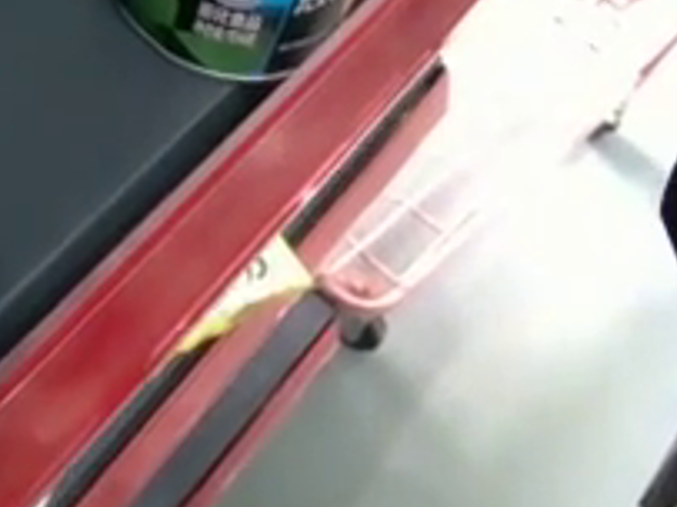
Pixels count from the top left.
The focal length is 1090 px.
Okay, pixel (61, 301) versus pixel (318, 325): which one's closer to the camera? pixel (61, 301)
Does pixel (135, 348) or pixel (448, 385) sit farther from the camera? pixel (448, 385)
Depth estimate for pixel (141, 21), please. 0.28 metres
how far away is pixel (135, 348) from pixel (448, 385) 1.14 metres
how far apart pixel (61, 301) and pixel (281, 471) 1.01 metres
